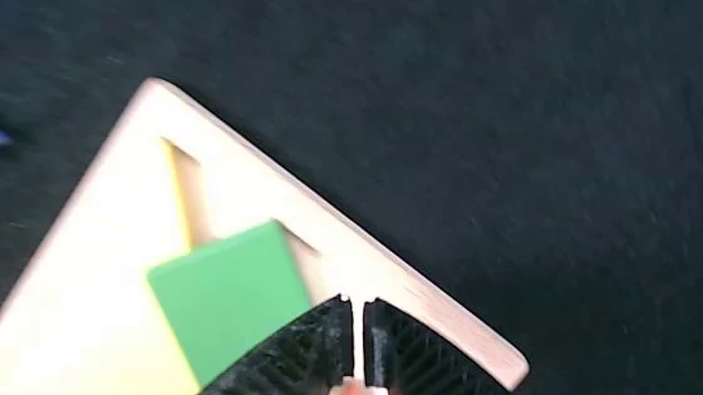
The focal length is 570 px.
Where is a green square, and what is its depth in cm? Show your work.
Location: (232, 296)
Edge pixels: (172, 330), (298, 269)
Size in the image = sqrt((298 - 172)^2 + (330 - 269)^2) = 140 px
True size ≈ 3.8 cm
Distance = focal length * true size / size in the image = 570 * 3.8 / 140 = 15.5 cm
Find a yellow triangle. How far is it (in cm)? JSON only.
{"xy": [75, 335], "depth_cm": 15.9}
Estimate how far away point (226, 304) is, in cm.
15.5
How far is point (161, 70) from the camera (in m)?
0.15
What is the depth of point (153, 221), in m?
0.15
